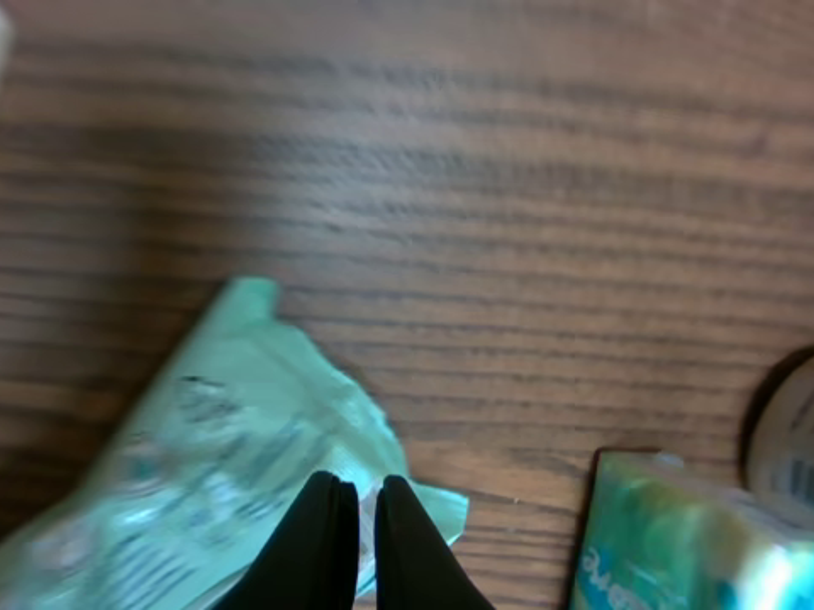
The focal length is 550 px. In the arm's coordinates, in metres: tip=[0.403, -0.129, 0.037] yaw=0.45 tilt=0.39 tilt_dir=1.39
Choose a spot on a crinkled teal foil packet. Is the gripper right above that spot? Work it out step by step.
Crinkled teal foil packet: pixel (253, 417)
Where the gripper would land: (334, 459)
Error right in the image ~ -0.016 m
Error up in the image ~ 0.010 m
Image right, in the arm's axes = (cos(yaw), sin(yaw)) = (cos(0.45), sin(0.45)) = (0.900, 0.435)
Image up, in the arm's axes = (-sin(yaw), cos(yaw)) = (-0.435, 0.900)
Move = error right * image right + error up * image up = -0.016 * (0.900, 0.435) + 0.010 * (-0.435, 0.900) = (-0.019, 0.002) m
New position = tip + move = (0.403, -0.129) + (-0.019, 0.002) = (0.384, -0.127) m
Length of the move = sqrt((-0.019)**2 + 0.002**2) = 0.019 m
Lined up (within 0.02 m)? 0.019 < 0.02, so yes
